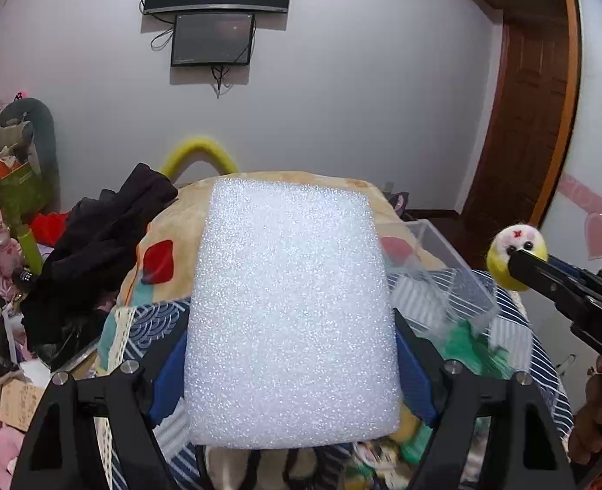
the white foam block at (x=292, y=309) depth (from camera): 3.7 inches
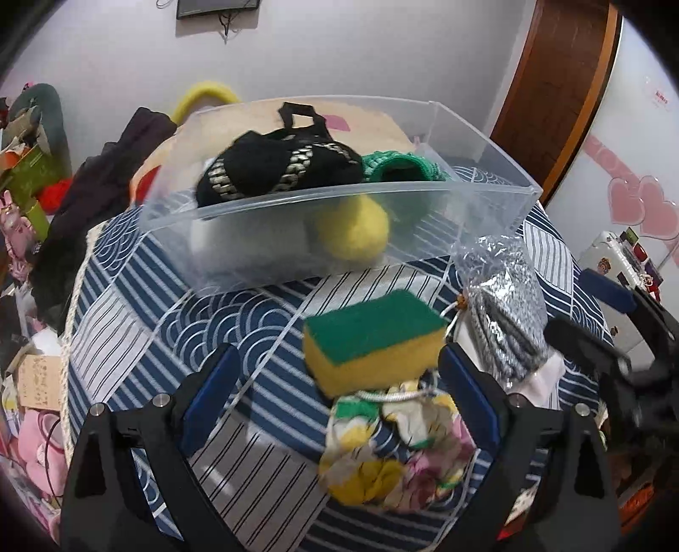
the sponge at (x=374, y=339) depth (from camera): 4.5 inches
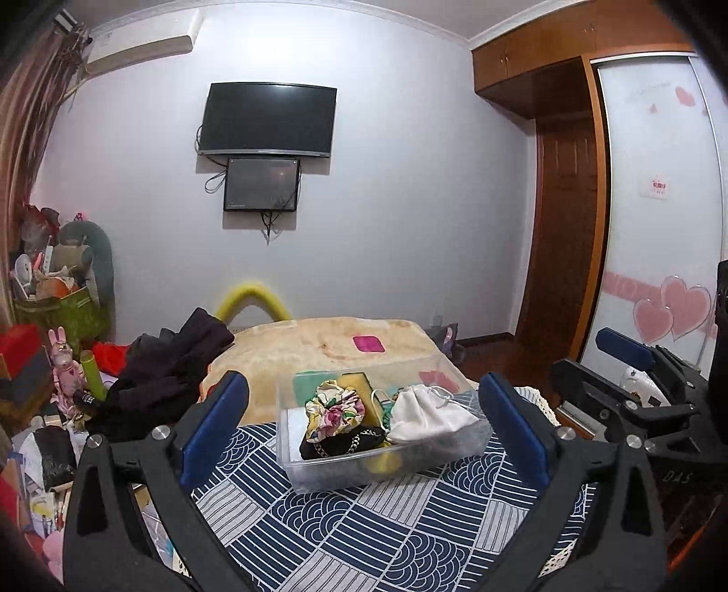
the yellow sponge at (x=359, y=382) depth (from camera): 12.3 inches
